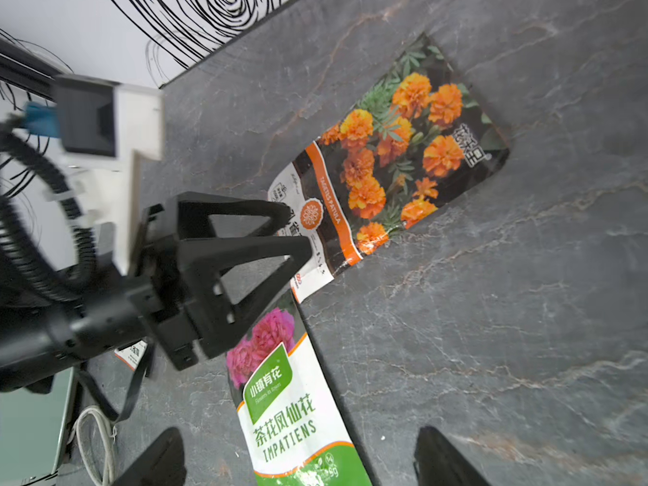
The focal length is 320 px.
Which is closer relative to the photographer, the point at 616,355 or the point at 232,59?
the point at 616,355

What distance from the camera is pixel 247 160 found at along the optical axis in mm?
343

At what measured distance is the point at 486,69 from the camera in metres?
0.21

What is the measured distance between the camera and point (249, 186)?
0.33m

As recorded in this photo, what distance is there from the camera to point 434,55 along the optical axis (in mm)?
229

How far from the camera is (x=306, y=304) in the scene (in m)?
0.26

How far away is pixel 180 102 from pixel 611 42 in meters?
0.47

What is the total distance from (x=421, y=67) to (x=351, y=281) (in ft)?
0.48

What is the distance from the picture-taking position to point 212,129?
1.315ft

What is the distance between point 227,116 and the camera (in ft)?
1.25

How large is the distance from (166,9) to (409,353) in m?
0.49

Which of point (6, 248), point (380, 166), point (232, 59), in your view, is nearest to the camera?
point (6, 248)

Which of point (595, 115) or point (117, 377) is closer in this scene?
point (595, 115)

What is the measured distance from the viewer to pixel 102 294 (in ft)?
0.57

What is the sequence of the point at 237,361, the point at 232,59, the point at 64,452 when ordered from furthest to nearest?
the point at 64,452, the point at 232,59, the point at 237,361

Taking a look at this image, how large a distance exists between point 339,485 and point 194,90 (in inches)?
18.30

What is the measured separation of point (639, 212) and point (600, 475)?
10.8cm

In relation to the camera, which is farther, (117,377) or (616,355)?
(117,377)

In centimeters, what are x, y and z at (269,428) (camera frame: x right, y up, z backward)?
(-4.6, -14.1, -25.5)

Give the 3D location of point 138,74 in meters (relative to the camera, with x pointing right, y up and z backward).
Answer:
(-0.334, 0.280, -0.568)

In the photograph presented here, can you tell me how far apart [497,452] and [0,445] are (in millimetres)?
684

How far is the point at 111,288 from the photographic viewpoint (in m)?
0.17

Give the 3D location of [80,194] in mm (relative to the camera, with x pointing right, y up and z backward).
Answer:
(-124, 23, -155)
